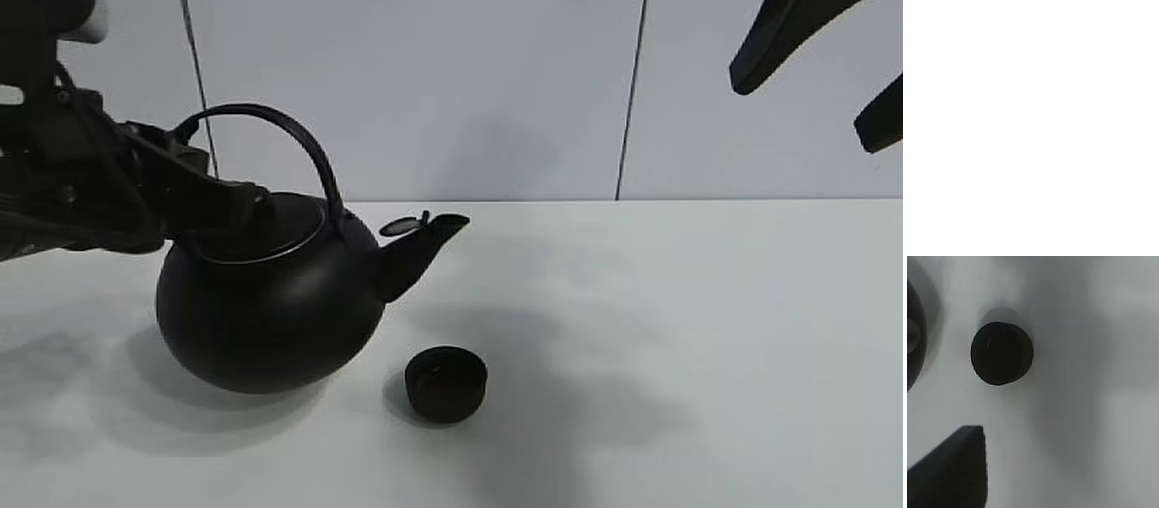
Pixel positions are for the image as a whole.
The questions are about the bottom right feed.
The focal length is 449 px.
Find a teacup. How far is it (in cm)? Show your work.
Location: (1002, 352)
Opposite edges: (1002, 322), (1002, 385)
Apparent size = 385 - 322 = 63 px
True size ~ 4.5 cm
Depth = focal length * true size / apparent size = 449 * 4.5 / 63 = 32.1 cm
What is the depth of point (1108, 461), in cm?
33.5
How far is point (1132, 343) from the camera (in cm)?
32.8
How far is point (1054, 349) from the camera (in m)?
0.348
